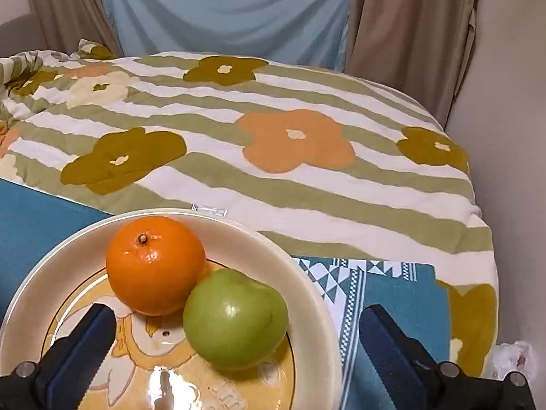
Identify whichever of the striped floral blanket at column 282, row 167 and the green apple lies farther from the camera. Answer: the striped floral blanket
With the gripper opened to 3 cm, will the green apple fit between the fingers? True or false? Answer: false
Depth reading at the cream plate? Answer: around 13.9 cm
